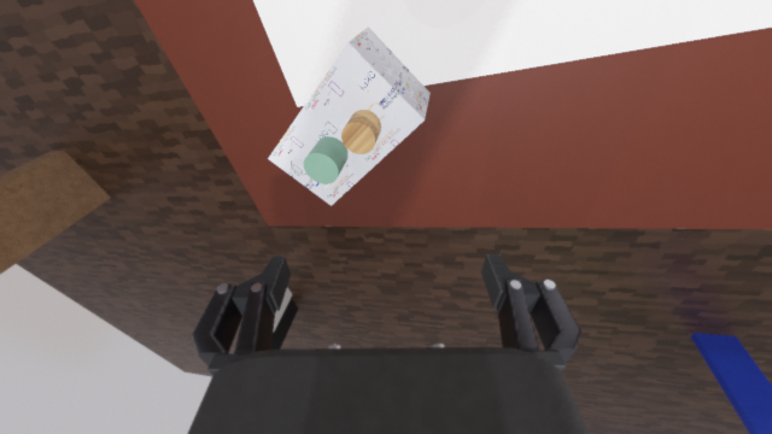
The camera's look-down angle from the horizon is 46°.
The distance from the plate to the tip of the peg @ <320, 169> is 3 centimetres.
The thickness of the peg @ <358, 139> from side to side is 3 centimetres.
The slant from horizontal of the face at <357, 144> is 0°.
